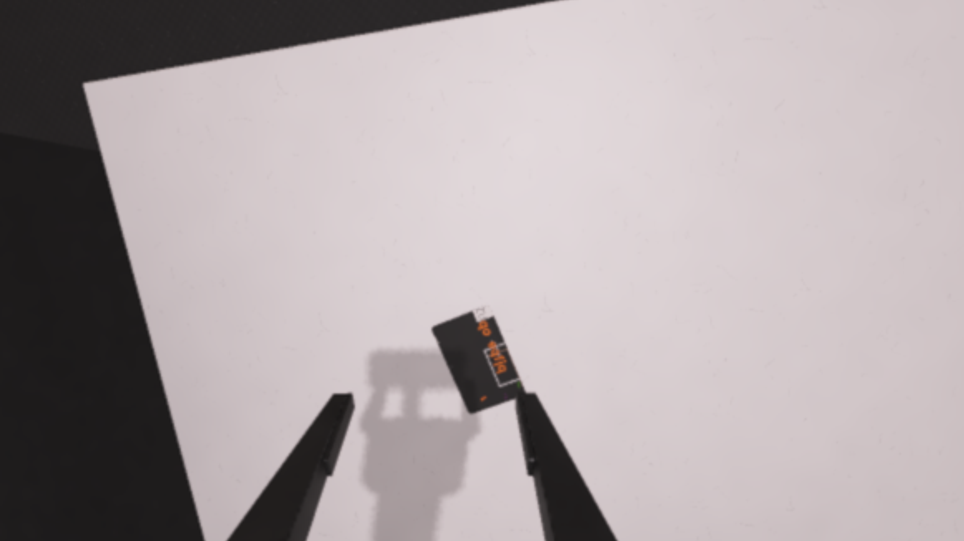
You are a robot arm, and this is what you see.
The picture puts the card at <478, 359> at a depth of 323 millimetres.
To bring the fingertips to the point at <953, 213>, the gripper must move 362 millimetres to the right, 27 millimetres up and 162 millimetres forward.
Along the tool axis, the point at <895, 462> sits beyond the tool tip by 104 millimetres.
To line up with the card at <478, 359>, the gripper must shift right.
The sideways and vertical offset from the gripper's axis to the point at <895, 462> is 365 millimetres to the right and 162 millimetres down.
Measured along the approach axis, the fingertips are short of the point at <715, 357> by 140 millimetres.
